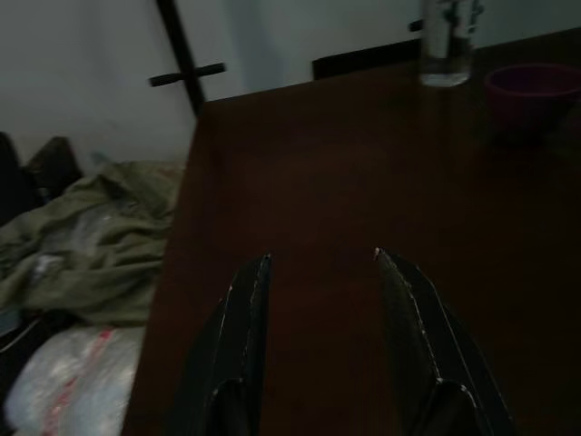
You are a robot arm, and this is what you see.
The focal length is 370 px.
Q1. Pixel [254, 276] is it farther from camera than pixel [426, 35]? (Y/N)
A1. N

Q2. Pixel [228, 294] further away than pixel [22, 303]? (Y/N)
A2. N

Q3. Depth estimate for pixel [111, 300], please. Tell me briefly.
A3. Around 823 mm.

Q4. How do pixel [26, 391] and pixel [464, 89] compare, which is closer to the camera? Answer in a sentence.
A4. It looks like pixel [464, 89] is nearer.

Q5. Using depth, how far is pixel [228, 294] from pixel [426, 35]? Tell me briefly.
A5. Approximately 602 mm.

